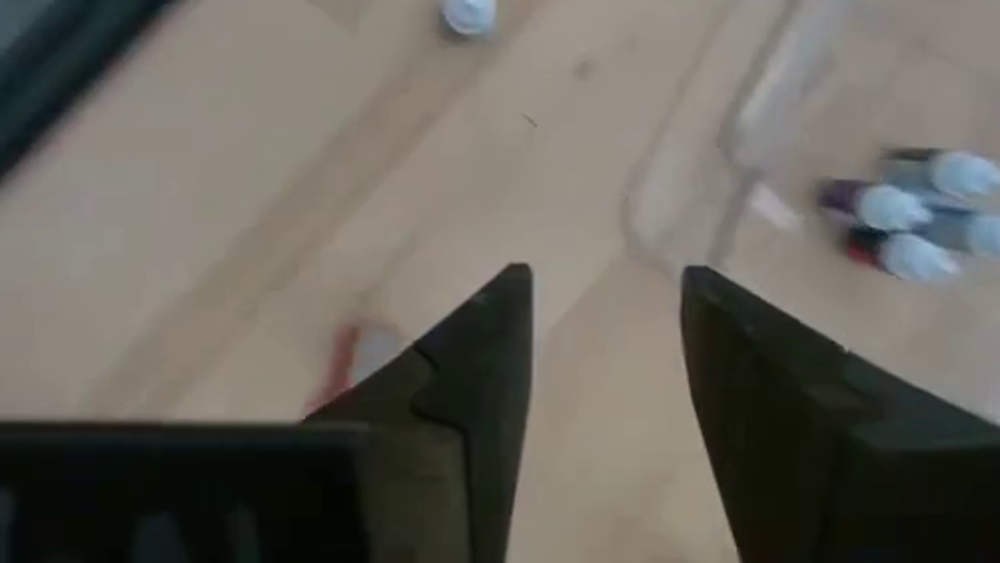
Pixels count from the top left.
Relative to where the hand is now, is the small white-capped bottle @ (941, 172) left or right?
right
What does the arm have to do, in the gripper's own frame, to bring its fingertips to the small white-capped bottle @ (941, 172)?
right by 0.153 m, down by 0.027 m, forward by 0.157 m
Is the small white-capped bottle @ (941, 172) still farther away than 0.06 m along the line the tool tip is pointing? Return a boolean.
true
